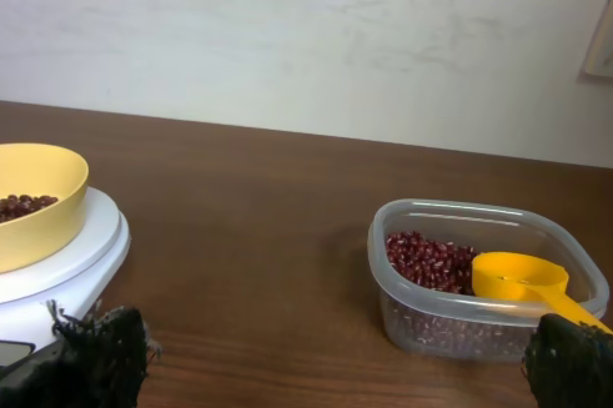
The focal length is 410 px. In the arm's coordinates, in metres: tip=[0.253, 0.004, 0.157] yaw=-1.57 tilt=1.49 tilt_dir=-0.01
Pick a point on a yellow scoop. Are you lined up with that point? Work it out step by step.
Yellow scoop: pixel (505, 282)
Spot straight below the gripper: below the image
Offset right in the image ≈ 0.121 m
Offset up in the image ≈ 0.142 m
Image right, in the arm's axes = (cos(yaw), sin(yaw)) = (cos(-1.57), sin(-1.57)) = (0.001, -1.000)
Image up, in the arm's axes = (-sin(yaw), cos(yaw)) = (1.000, 0.001)
Move = offset right × image right + offset up × image up = 0.121 × (0.001, -1.000) + 0.142 × (1.000, 0.001) = (0.142, -0.121) m
New position = tip + move = (0.253, 0.004) + (0.142, -0.121) = (0.395, -0.117) m
Distance to move = √(0.142² + (-0.121)²) = 0.187 m
Lined up (within 0.02 m)? 0.187 ≥ 0.02, so no
